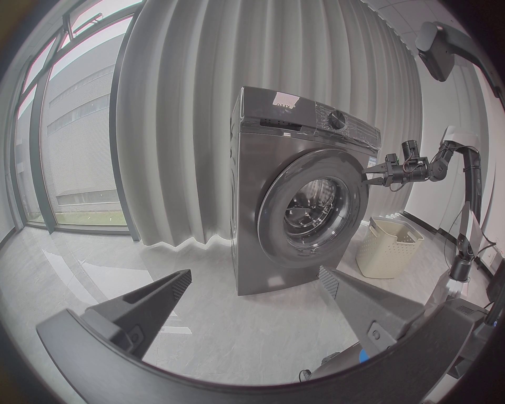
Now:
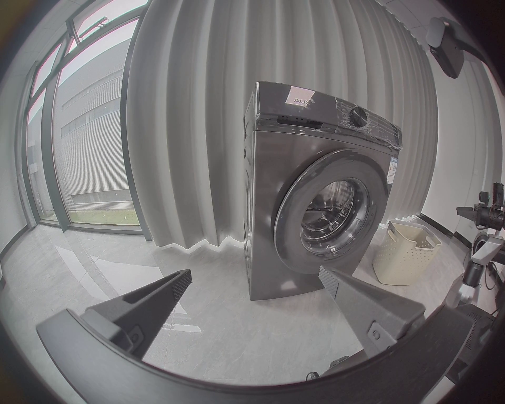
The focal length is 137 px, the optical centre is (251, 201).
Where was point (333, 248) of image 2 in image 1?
[315, 244]
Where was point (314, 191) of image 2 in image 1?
[296, 189]
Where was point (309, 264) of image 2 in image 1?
[294, 259]
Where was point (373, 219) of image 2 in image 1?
[356, 216]
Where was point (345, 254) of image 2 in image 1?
[329, 250]
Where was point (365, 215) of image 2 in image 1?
[347, 212]
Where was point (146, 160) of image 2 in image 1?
[133, 158]
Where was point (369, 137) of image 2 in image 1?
[347, 138]
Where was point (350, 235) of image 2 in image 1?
[333, 231]
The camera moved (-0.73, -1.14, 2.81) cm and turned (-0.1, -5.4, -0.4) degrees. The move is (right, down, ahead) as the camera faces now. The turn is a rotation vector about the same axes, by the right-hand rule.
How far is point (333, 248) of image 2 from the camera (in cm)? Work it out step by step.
In image 1: (315, 244)
Lens distortion: too large to triangulate
Estimated depth ≈ 49.1 cm
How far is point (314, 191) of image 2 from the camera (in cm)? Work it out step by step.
In image 1: (296, 189)
Lens distortion: small
Without the rotation = (296, 189) rotated by (0.1, 5.4, 0.4) degrees = (311, 189)
Parallax in x = 311 − 314 = -3 px, too small to triangulate
Estimated depth ≈ 36.3 cm
